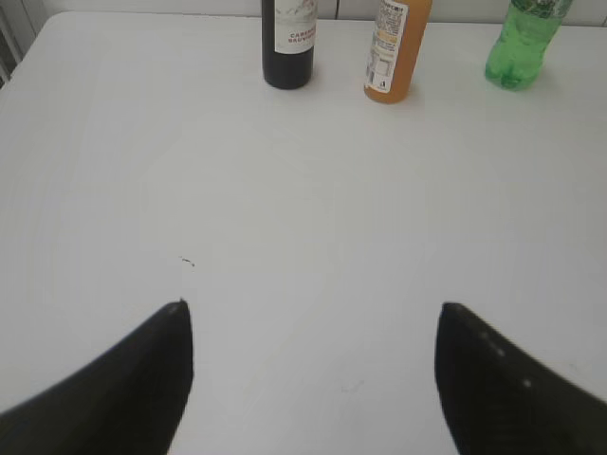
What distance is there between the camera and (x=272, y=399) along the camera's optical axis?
1.030 feet

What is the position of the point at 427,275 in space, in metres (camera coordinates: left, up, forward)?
(-0.099, -0.051, 0.384)

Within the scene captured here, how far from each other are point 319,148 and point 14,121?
30.2 centimetres

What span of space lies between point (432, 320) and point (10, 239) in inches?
13.44

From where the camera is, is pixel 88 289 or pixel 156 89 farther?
pixel 156 89

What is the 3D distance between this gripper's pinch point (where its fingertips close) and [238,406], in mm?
218

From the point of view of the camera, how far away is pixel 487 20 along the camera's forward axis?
2.213 feet

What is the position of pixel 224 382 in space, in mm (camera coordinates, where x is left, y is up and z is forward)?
(56, -115, 319)

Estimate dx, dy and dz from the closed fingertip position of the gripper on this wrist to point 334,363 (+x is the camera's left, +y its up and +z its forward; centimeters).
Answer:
(-1.7, -7.4, 21.2)

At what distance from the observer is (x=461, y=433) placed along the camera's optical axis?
103mm

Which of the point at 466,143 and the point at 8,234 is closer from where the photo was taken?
the point at 8,234

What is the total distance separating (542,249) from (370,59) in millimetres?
259

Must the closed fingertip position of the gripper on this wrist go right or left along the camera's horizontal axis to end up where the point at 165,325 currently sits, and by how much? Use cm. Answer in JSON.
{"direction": "left", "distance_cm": 3.3}

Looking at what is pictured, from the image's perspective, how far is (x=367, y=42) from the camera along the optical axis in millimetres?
618

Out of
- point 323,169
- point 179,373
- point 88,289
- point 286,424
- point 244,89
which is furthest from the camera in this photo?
point 244,89

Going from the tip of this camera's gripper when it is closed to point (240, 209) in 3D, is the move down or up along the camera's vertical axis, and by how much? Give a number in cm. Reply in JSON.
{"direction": "up", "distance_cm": 3.6}

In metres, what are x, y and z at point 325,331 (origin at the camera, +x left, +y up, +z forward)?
(-0.014, -0.087, 0.347)

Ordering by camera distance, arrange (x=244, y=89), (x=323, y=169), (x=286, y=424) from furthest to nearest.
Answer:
1. (x=244, y=89)
2. (x=323, y=169)
3. (x=286, y=424)

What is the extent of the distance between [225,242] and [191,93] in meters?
0.21

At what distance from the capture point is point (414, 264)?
0.39 metres

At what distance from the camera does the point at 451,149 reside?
487 millimetres

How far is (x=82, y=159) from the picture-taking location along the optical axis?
1.445 ft

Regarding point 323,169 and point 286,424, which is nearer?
point 286,424

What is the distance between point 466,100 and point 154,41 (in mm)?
382

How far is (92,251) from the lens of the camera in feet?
1.24

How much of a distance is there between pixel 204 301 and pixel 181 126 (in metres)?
0.21

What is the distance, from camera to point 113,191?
42.0 cm
